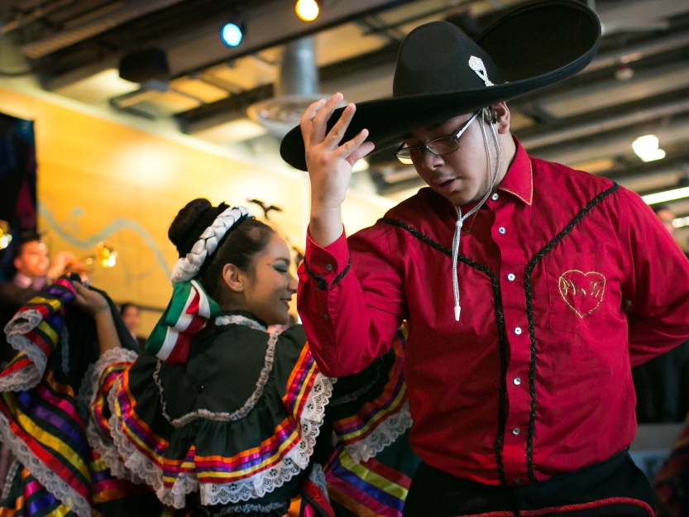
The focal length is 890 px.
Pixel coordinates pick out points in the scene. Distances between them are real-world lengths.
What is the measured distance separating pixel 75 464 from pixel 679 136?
937 cm

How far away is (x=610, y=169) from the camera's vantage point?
39.1 ft

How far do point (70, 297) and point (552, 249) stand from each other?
1604 mm

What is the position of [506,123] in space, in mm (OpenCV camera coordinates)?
(300, -250, 1638)

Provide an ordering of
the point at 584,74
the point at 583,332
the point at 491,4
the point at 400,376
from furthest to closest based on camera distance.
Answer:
the point at 584,74 > the point at 491,4 > the point at 400,376 > the point at 583,332

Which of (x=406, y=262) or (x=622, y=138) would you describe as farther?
(x=622, y=138)

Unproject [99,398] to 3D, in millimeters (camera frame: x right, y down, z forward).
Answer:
(-690, 395, 2549)

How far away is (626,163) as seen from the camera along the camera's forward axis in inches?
459

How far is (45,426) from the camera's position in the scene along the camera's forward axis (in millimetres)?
2531

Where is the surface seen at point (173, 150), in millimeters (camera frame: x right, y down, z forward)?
(-1828, -1150, 9624)

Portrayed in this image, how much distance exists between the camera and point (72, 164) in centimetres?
851

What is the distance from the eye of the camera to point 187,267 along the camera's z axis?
251cm

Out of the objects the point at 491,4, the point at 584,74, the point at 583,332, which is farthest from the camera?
the point at 584,74

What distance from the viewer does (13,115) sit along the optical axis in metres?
8.05

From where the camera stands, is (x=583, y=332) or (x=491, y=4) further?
(x=491, y=4)

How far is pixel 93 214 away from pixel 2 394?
620 cm

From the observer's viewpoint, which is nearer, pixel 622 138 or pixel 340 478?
pixel 340 478

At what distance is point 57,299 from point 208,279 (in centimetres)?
45

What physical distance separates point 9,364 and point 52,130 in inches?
249

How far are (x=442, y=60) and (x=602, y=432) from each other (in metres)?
0.70

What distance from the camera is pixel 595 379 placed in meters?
1.48

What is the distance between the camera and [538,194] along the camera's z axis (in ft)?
5.27

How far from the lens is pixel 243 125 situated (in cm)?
957
